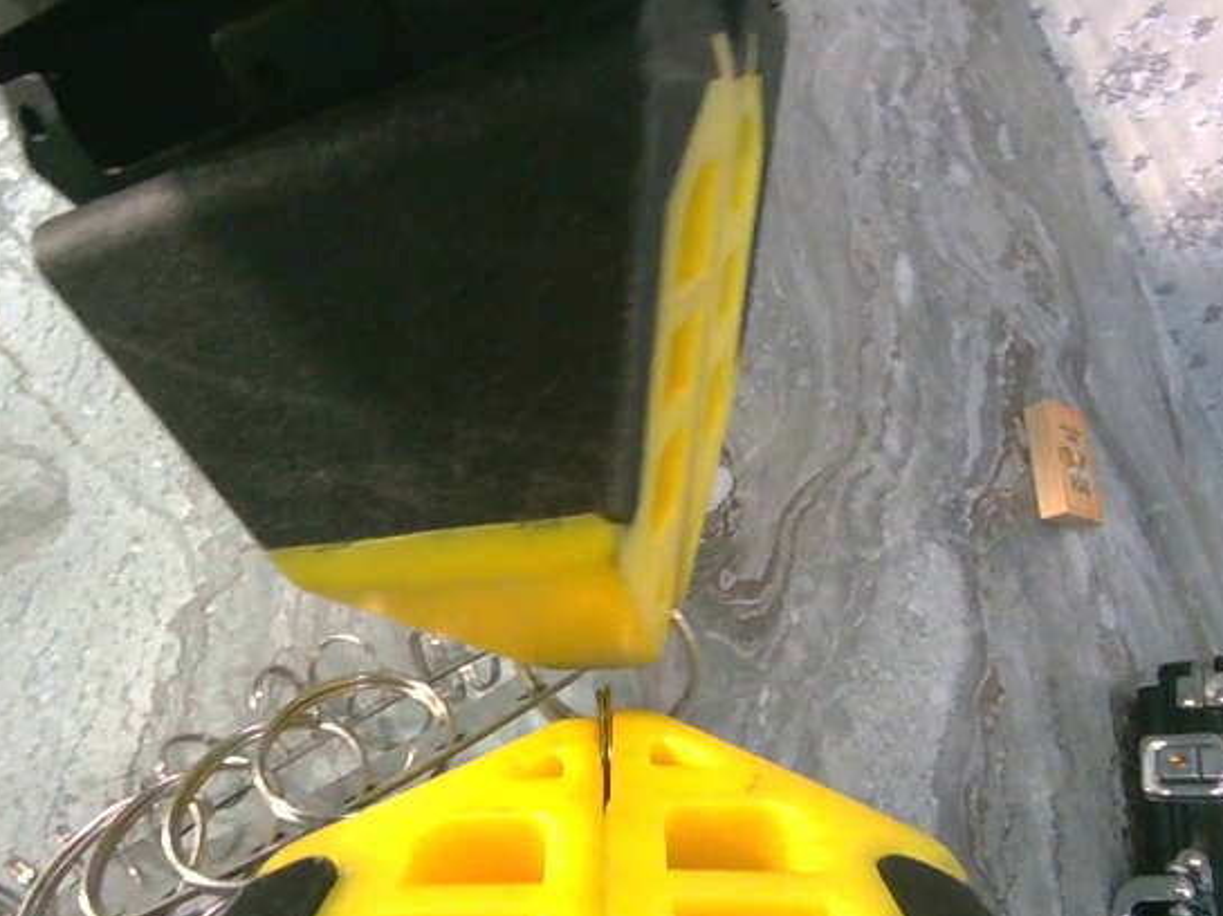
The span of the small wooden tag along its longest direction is 6.2 centimeters.
